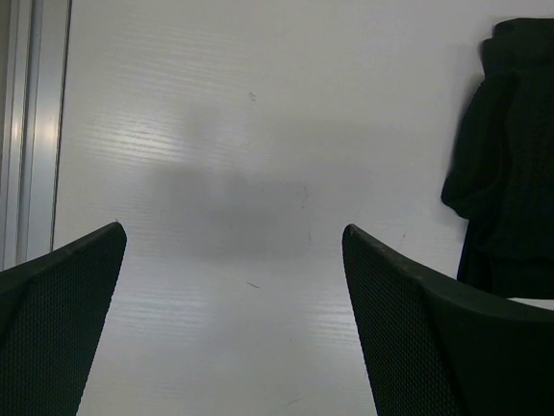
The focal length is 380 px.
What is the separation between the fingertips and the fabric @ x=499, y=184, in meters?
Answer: 0.315m
